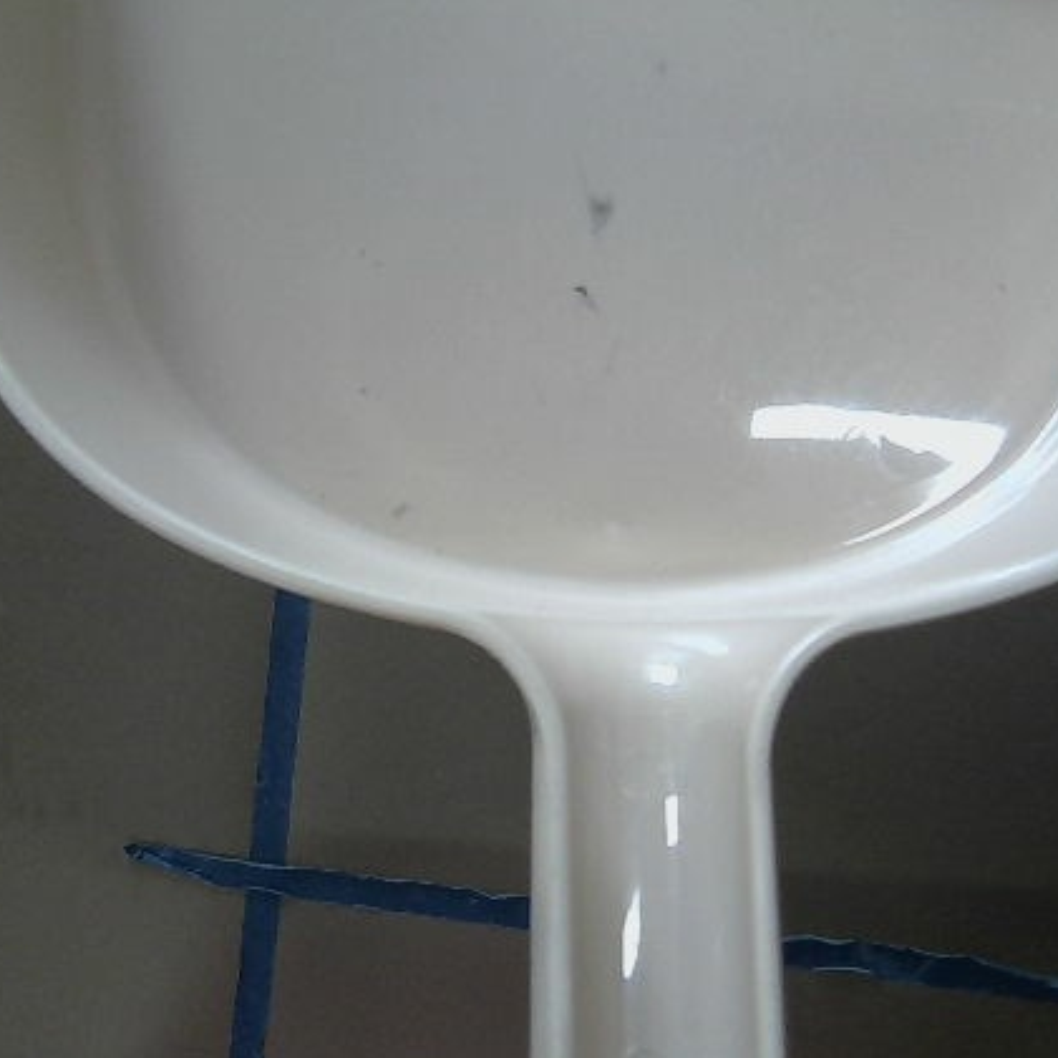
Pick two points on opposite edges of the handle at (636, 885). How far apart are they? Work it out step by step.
Real span ≈ 2.8 cm
Endpoints: (535, 885), (774, 885)
Span in pixels = 774 - 535 = 239 px
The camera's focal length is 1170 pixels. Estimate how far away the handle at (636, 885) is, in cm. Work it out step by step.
Depth = focal length × real span / span in pixels = 1170 × 2.8 / 239 = 13.7 cm
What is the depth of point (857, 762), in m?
0.314
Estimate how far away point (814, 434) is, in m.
0.204
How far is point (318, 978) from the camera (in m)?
0.326
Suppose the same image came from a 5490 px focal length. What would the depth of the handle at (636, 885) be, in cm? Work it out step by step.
Depth = focal length × real span / span in pixels = 5490 × 2.8 / 239 = 64.3 cm
